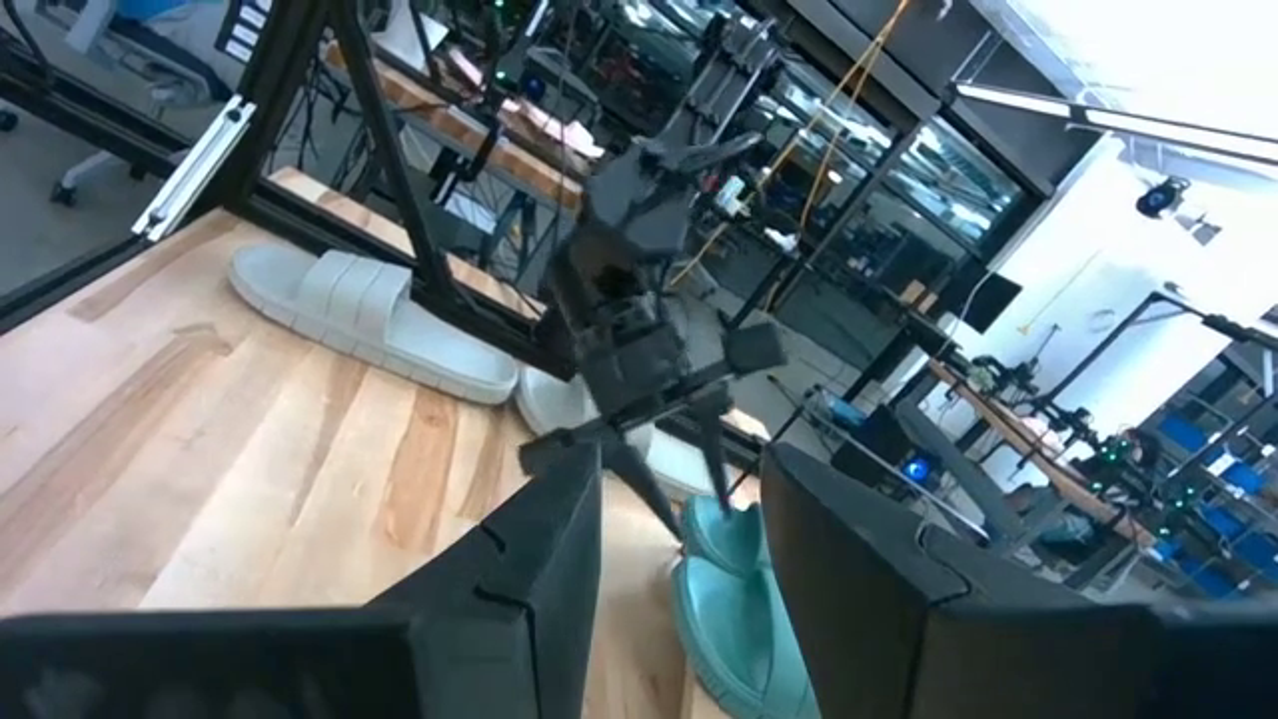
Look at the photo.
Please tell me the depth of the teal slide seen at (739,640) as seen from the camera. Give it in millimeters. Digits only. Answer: 420
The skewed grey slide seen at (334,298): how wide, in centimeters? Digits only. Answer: 8.4
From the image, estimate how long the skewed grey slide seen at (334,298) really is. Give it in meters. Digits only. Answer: 0.258
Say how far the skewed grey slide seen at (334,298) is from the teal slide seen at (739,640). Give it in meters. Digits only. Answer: 0.403
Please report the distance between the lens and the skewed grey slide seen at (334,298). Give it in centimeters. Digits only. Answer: 52.9
